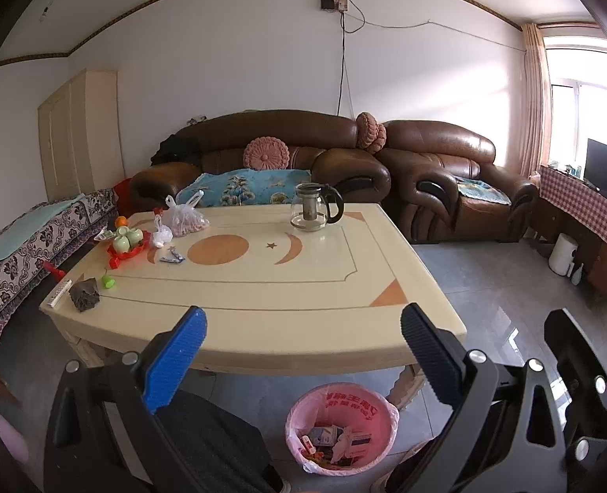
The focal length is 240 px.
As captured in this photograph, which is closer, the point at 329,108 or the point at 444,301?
the point at 444,301

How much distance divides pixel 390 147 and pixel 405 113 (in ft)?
1.618

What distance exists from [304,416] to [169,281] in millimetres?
524

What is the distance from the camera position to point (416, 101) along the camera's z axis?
190.0 cm

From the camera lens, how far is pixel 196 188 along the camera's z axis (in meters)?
1.542

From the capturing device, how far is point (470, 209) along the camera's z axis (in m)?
1.434

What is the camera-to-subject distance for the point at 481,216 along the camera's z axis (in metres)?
1.466

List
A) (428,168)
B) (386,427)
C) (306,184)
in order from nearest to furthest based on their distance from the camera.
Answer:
1. (386,427)
2. (306,184)
3. (428,168)

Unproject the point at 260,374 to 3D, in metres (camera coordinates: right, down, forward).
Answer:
(-0.090, 0.266, 0.448)

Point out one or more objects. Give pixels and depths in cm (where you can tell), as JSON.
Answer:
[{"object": "pink-lined trash bin", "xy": [329, 396], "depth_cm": 55.3}, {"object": "green cap", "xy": [108, 281], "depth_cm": 55.4}, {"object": "small blue-white wrapper", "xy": [172, 259], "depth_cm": 69.7}, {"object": "glass teapot", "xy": [314, 208]}]

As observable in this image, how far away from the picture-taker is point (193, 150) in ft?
5.909

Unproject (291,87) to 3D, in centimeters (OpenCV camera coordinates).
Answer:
(-11.3, -147.0, 188.4)

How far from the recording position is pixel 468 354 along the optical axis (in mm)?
72

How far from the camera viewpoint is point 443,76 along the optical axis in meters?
1.728

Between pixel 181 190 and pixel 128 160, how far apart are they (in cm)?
151.0

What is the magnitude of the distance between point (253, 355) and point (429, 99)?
2621 millimetres

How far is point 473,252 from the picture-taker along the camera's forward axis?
155.1 cm

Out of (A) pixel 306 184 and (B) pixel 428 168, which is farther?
(B) pixel 428 168
